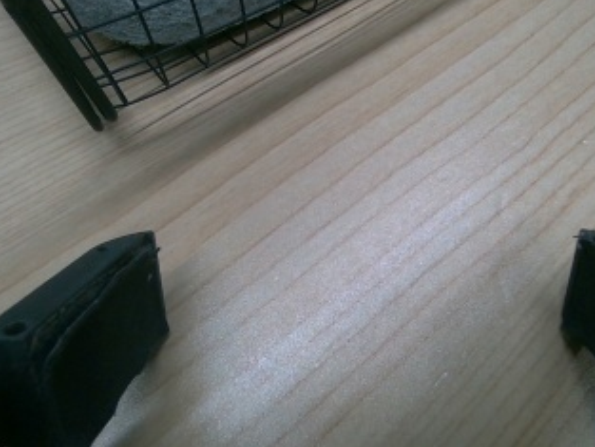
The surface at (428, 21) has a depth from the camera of 14.0 centimeters.
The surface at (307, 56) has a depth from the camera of 13.6 centimeters.
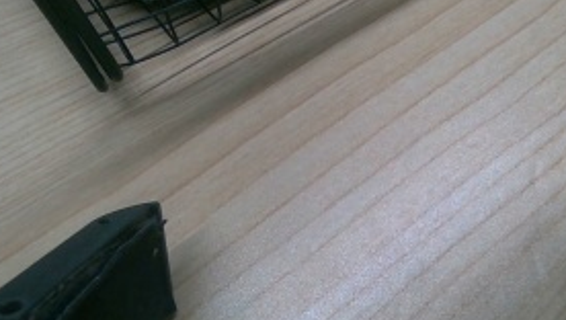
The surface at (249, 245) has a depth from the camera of 10.3 centimeters.
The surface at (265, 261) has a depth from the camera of 10.1 centimeters.
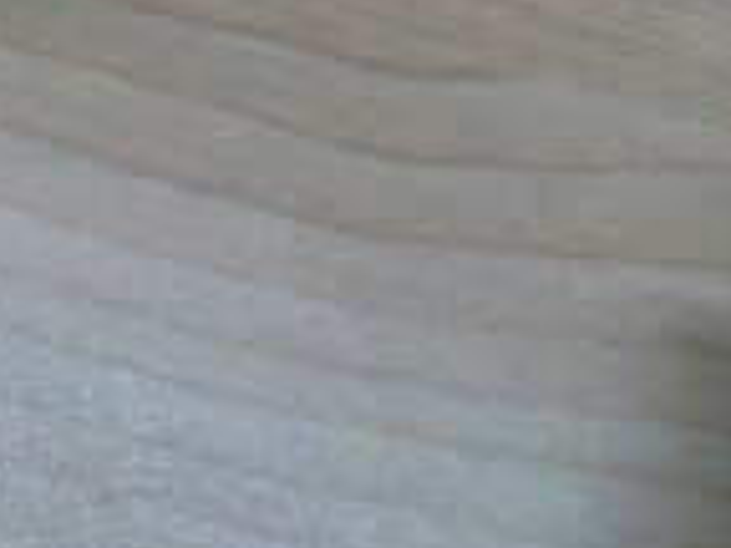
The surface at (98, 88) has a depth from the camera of 10.7 centimeters.
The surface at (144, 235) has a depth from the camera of 10.2 centimeters.
